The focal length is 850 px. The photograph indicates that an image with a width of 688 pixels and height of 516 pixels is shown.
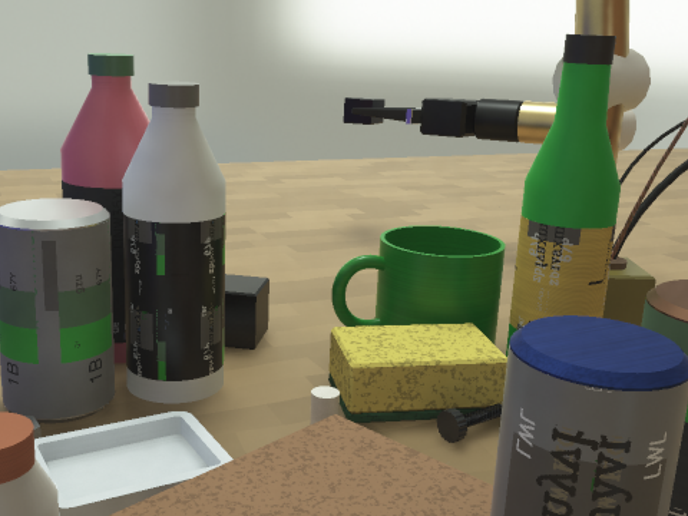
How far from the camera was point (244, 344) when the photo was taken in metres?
0.61

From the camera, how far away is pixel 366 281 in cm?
79.0

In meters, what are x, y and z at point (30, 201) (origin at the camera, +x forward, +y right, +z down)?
(0.500, -0.187, -0.034)

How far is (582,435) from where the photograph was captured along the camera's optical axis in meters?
0.30

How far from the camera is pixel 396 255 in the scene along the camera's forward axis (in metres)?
0.59

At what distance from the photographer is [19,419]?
0.30 meters

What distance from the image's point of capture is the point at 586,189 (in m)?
0.53

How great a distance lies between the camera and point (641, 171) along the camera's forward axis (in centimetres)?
149.5

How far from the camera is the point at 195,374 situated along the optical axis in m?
0.52

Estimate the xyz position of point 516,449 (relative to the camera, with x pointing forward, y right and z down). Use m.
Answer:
(0.317, 0.064, 0.071)

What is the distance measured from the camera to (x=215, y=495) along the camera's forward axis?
0.39 metres

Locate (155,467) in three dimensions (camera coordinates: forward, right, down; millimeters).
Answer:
(443, -100, 111)
